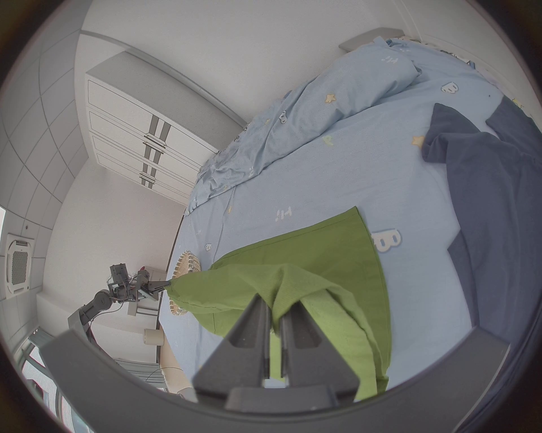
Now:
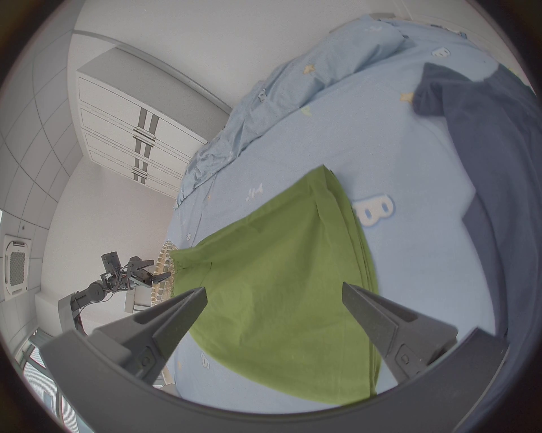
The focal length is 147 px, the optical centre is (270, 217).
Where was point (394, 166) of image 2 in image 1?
[404, 206]
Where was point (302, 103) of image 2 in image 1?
[323, 130]
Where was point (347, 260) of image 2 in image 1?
[367, 276]
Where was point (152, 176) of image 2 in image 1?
[160, 182]
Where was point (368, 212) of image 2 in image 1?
[382, 241]
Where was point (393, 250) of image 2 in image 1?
[399, 270]
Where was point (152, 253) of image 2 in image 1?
[158, 259]
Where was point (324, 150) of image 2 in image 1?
[347, 185]
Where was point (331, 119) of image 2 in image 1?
[352, 153]
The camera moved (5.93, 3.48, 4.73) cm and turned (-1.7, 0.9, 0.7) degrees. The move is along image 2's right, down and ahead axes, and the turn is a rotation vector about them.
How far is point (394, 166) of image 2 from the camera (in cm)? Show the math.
In image 1: (404, 206)
Lens distortion: too large to triangulate
Depth by eye ≈ 13.3 cm
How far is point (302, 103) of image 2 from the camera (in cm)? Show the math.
In image 1: (323, 130)
Lens distortion: too large to triangulate
Depth by eye ≈ 31.1 cm
